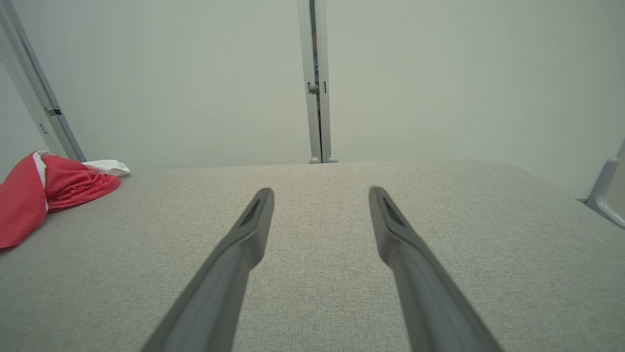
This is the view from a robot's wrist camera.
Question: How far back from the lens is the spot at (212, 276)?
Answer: about 66 millimetres

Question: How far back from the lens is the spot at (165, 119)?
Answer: about 886 millimetres

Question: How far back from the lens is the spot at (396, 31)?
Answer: about 692 millimetres

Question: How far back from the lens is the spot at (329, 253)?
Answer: about 287 millimetres

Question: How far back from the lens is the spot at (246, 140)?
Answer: about 897 millimetres

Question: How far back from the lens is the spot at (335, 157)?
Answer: about 896 millimetres

